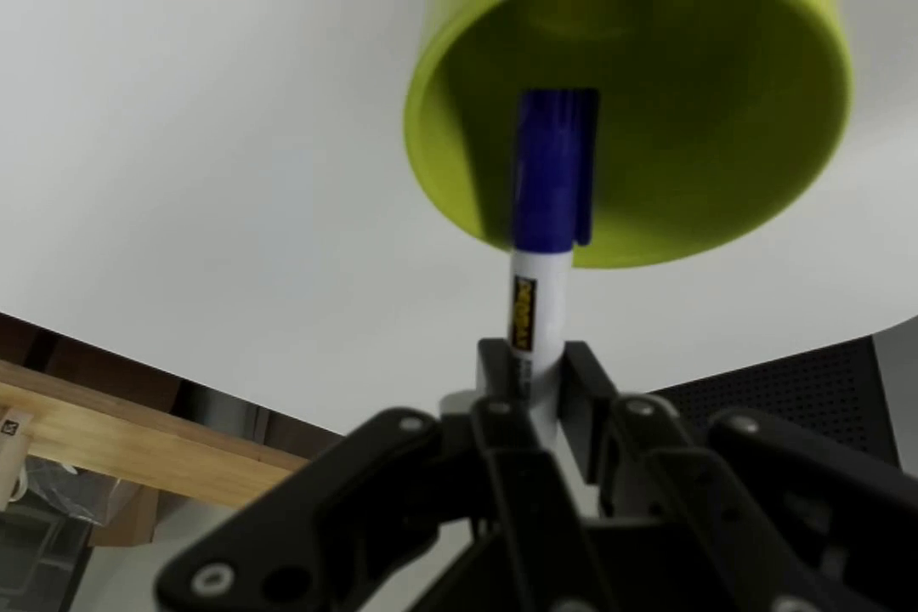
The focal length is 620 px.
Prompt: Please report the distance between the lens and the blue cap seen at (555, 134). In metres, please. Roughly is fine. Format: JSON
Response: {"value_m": 0.14}

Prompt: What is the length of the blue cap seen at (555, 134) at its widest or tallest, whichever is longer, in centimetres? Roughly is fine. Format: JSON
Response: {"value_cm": 4}

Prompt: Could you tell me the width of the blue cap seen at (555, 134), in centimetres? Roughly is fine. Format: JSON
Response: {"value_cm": 2}

